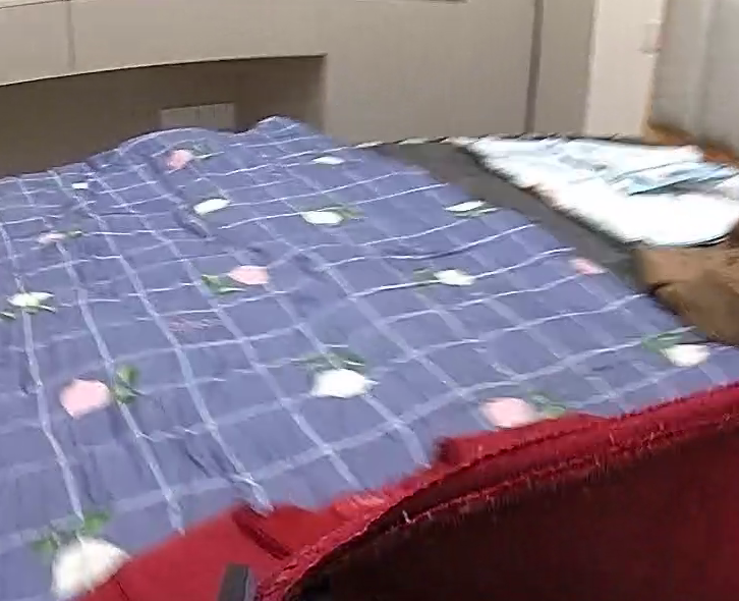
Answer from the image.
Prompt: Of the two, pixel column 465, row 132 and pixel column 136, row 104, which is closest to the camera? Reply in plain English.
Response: pixel column 136, row 104

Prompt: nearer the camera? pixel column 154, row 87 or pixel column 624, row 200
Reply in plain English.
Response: Pixel column 624, row 200, I think.

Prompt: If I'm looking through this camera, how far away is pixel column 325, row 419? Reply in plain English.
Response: 0.61 m, roughly.

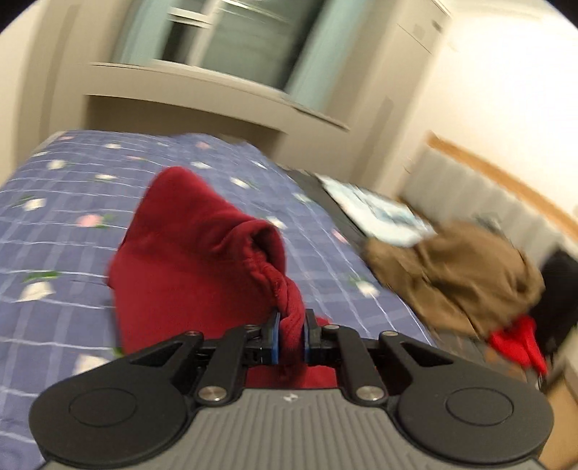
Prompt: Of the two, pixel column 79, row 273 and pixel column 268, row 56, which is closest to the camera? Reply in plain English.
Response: pixel column 79, row 273

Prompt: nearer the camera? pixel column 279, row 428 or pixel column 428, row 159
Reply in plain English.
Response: Pixel column 279, row 428, I think.

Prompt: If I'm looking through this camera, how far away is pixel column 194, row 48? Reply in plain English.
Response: 1.62 m, roughly.

